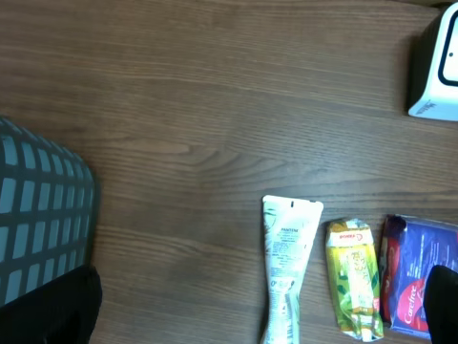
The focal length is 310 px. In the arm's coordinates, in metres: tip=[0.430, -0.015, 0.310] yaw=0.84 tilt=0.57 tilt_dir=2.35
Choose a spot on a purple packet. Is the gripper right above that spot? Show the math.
Purple packet: at (425, 244)
Where the gripper would land: (248, 225)
Gap right in the picture ≈ 0.201 m
Gap up in the picture ≈ -0.016 m
Picture right, in the arm's axes = (cos(yaw), sin(yaw)) = (cos(0.84), sin(0.84)) = (0.667, 0.745)
Picture up, in the arm's axes = (-sin(yaw), cos(yaw)) = (-0.745, 0.667)
Move = gap right × picture right + gap up × picture up = 0.201 × (0.667, 0.745) + (-0.016) × (-0.745, 0.667) = (0.146, 0.139) m
Goal = tip + move = (0.430, -0.015) + (0.146, 0.139) = (0.576, 0.124) m
Length of the move = √(0.146² + 0.139²) = 0.202 m
Lined up (within 0.02 m)? 0.202 ≥ 0.02, so no
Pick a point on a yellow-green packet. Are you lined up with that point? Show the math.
Yellow-green packet: at (350, 252)
Where the gripper would land: (248, 225)
Gap right in the picture ≈ 0.121 m
Gap up in the picture ≈ -0.029 m
Picture right, in the arm's axes = (cos(yaw), sin(yaw)) = (cos(0.84), sin(0.84)) = (0.667, 0.745)
Picture up, in the arm's axes = (-sin(yaw), cos(yaw)) = (-0.745, 0.667)
Move = gap right × picture right + gap up × picture up = 0.121 × (0.667, 0.745) + (-0.029) × (-0.745, 0.667) = (0.102, 0.071) m
Goal = tip + move = (0.430, -0.015) + (0.102, 0.071) = (0.532, 0.056) m
Length of the move = √(0.102² + 0.071²) = 0.124 m
Lined up (within 0.02 m)? 0.124 ≥ 0.02, so no
